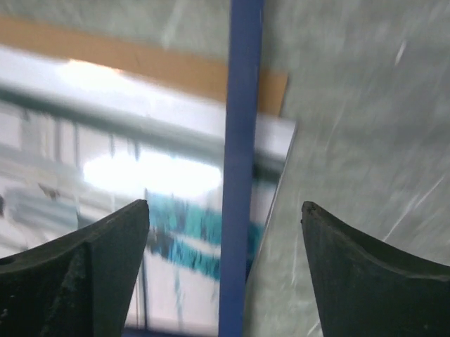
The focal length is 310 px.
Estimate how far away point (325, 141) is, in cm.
23.6
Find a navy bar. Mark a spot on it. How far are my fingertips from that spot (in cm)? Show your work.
Where the fingertips would meet: at (224, 205), depth: about 14.9 cm
Navy bar: at (248, 17), depth: about 19.9 cm
Ahead = object depth - fingertip depth = 19.9 - 14.9 = 5.0 cm
Right of the fingertips: about 1.4 cm
Down from the fingertips: about -11.7 cm
Total distance = sqrt(ahead^2 + right^2 + down^2) = sqrt(5.0^2 + 1.4^2 + (-11.7)^2) = 12.8 cm
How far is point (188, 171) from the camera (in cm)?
25.6
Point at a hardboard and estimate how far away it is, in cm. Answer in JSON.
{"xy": [190, 73], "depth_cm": 23.3}
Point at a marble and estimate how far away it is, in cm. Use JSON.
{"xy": [407, 103], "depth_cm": 22.1}
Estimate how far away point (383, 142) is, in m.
0.23
